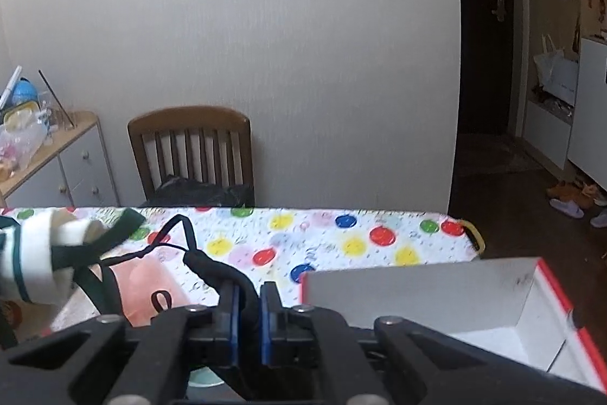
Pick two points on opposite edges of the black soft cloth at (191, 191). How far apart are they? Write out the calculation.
Actual size: about 33.5 cm
Endpoints: (155, 191), (253, 191)
Apparent size = 253 - 155 = 98 px
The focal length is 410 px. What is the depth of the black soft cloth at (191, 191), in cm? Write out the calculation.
Depth = focal length * actual size / apparent size = 410 * 33.5 / 98 = 140.2 cm
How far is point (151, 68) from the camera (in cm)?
125.2
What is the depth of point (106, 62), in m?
1.25
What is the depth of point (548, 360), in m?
0.30
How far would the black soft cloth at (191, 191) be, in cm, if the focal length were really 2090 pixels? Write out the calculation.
Depth = focal length * actual size / apparent size = 2090 * 33.5 / 98 = 714.4 cm
